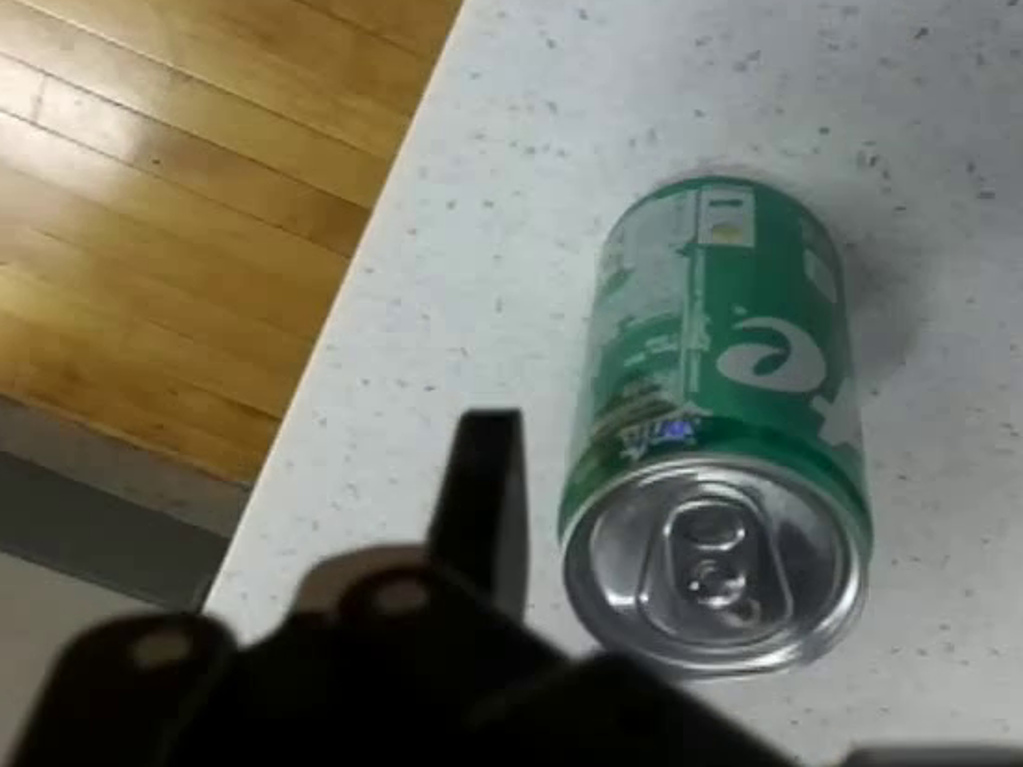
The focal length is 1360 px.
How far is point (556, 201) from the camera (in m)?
0.318
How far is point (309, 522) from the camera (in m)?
0.380
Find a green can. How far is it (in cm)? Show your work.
Position in the image: (719, 506)
Endpoints: (576, 424), (858, 424)
Apparent size = 858 - 576 = 282 px
Real size ≈ 5.2 cm
Depth = focal length * real size / apparent size = 1360 * 5.2 / 282 = 25.1 cm
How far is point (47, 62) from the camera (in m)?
1.252
